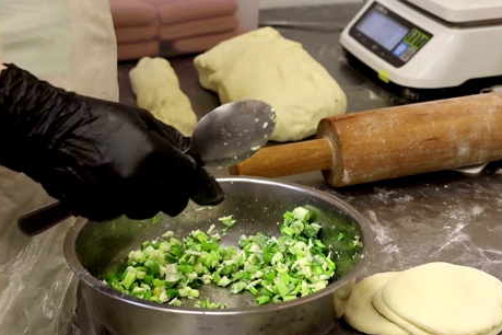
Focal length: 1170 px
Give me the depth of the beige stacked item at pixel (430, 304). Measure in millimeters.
875 mm.
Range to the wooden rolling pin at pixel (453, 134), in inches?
42 in.
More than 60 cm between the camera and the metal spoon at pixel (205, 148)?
Yes.
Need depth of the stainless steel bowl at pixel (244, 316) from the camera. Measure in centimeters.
79 cm.
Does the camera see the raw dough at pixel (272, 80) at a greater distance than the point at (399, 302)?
Yes.
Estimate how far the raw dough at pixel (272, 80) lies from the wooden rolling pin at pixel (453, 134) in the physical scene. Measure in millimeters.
218 mm.
